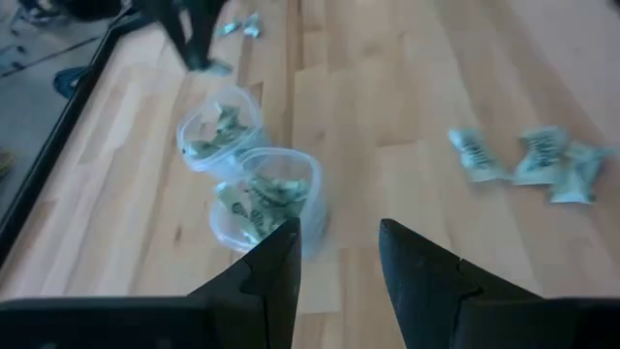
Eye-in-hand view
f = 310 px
<question>What is the distance between pixel (235,147) and pixel (135,291), measured point to point in cm? Roughly is fine.</question>
<answer>18</answer>
<question>Would pixel (235,147) be more than 18cm from the camera in this shot? True or false?</question>
<answer>true</answer>
<question>What's the camera depth reading for pixel (219,156) in cm? Roughly is fine.</question>
<answer>29</answer>
<question>Which is closer to the camera if you compare pixel (89,290) and pixel (239,79)?</question>
<answer>pixel (89,290)</answer>
<question>Which is closer to the camera if you compare pixel (15,55) and pixel (135,291)?</question>
<answer>pixel (135,291)</answer>
